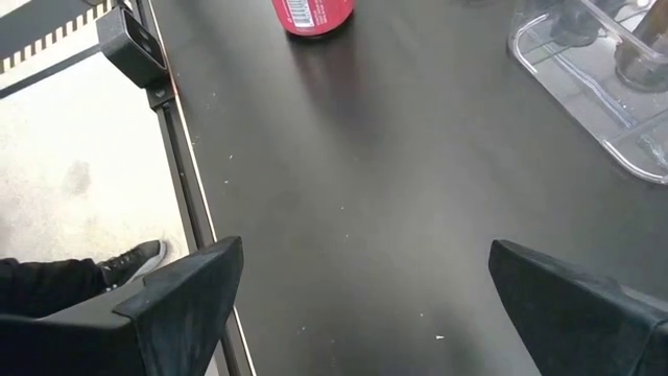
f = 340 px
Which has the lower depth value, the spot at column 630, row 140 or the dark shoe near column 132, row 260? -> spot at column 630, row 140
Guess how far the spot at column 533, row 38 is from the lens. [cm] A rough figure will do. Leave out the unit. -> 24
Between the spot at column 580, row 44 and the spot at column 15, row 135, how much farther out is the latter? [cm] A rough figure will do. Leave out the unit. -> 141
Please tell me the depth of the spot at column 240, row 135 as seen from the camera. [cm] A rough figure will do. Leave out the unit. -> 27
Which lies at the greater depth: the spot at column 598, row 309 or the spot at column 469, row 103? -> spot at column 469, row 103
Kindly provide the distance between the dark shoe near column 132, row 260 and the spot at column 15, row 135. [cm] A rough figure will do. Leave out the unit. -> 117
